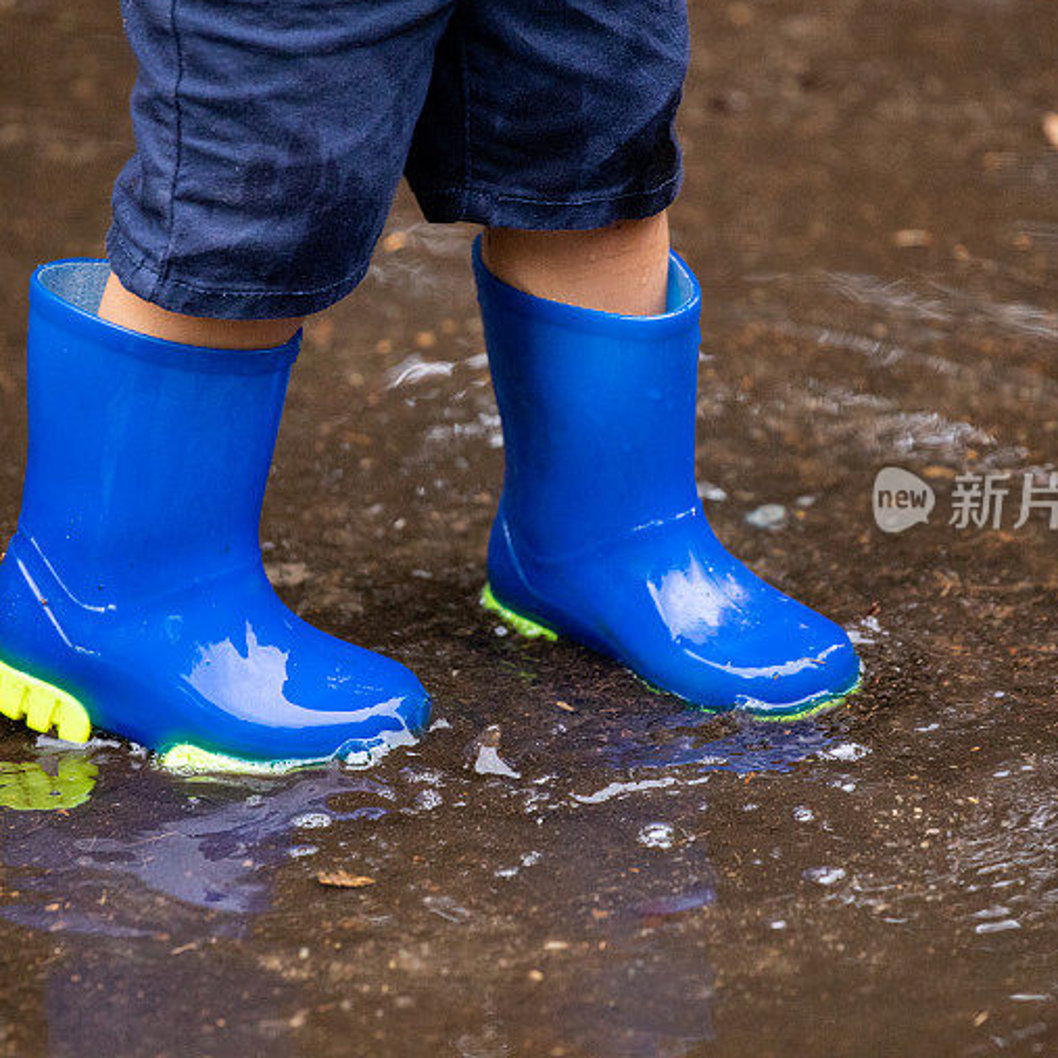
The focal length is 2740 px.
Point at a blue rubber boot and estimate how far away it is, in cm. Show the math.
Position in the image: (165, 558)
Endpoints: (36, 274), (261, 771)
Apparent size = √((261 − 36)² + (771 − 274)²) = 546 px
True size ≈ 19.4 cm
Depth = focal length × true size ÷ apparent size = 2740 × 19.4 ÷ 546 = 97.4 cm
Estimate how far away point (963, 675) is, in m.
1.031
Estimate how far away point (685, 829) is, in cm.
93.5
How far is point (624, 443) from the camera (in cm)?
101.6
